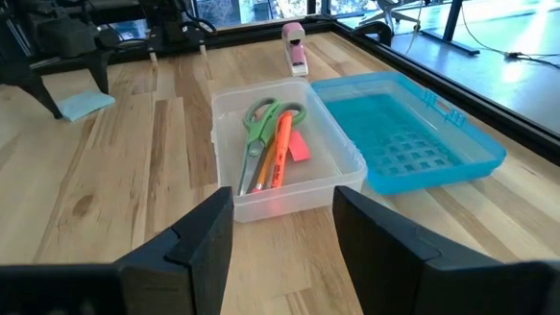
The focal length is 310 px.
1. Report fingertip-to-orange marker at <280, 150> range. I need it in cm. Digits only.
23.0
